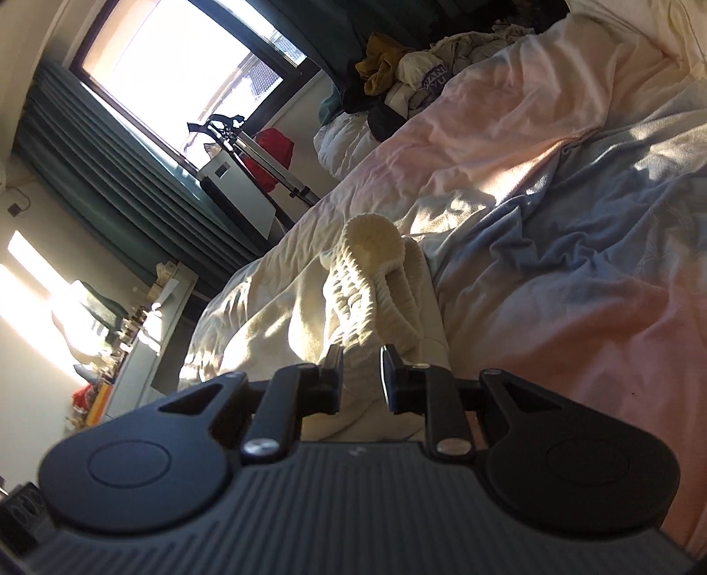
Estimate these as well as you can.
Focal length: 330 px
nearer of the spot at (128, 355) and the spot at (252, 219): The spot at (252, 219).
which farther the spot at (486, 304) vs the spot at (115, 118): The spot at (115, 118).
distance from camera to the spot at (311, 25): 1.13 meters.
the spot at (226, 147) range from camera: 1.30 meters.
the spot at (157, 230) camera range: 1.80 meters.
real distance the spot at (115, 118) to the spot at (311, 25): 1.21 meters.
